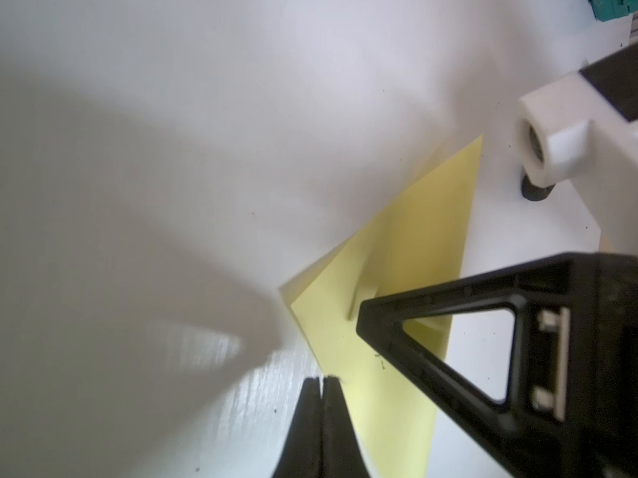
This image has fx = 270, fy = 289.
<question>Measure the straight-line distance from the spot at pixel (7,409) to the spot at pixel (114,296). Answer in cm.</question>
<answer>3.3 cm.</answer>
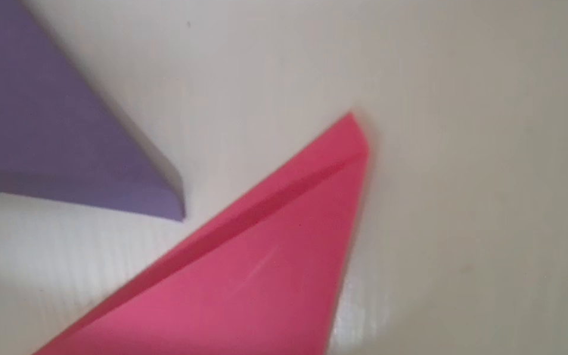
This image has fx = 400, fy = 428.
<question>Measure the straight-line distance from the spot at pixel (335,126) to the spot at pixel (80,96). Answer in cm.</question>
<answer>5.6 cm.</answer>
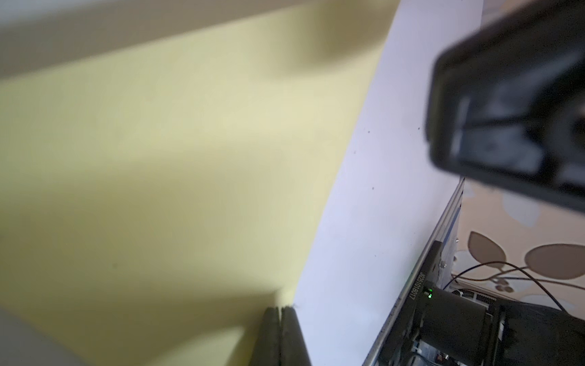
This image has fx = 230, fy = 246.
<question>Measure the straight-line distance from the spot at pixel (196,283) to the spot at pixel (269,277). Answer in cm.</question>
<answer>3.1 cm.</answer>
